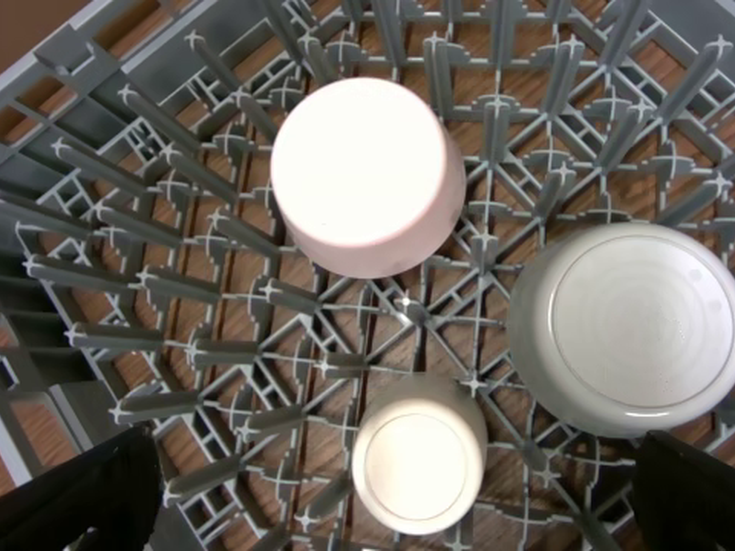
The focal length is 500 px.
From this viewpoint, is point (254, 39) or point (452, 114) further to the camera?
point (254, 39)

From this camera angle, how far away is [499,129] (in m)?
0.291

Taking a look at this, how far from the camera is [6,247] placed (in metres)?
0.383

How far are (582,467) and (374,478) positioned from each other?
0.155m

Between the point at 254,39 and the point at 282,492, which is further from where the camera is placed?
the point at 254,39

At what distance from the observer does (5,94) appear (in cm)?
32.0

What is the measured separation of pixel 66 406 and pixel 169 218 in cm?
14.5

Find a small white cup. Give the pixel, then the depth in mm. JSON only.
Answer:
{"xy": [418, 458], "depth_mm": 215}

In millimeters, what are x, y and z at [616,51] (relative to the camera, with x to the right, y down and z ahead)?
(158, -143, 305)

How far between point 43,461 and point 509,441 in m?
0.330

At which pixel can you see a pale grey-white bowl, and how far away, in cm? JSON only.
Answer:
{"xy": [630, 331], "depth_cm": 22.3}

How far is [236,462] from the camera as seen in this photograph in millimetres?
327

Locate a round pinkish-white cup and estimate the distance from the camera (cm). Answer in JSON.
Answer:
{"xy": [366, 175], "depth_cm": 26.7}

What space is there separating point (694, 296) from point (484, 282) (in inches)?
4.93

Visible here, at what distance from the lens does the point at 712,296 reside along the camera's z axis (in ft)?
0.719

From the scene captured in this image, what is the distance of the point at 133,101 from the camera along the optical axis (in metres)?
0.309

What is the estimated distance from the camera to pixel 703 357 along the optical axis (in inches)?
8.43

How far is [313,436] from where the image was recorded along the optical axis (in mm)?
334

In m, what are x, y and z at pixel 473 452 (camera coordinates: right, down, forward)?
(0.046, 0.077, 0.213)

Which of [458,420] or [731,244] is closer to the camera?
[458,420]
